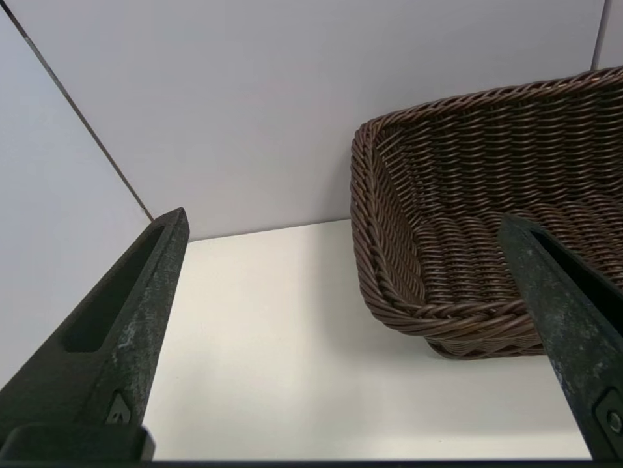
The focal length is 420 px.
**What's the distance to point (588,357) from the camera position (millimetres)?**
approx. 80 millimetres

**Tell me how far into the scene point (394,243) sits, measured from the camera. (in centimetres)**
approx. 29.7 centimetres

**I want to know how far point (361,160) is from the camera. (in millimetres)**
approx. 303 millimetres

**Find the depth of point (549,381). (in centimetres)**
approx. 26.5 centimetres

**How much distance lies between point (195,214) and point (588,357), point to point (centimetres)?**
approx. 40.3 centimetres

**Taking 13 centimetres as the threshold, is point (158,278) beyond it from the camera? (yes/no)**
no

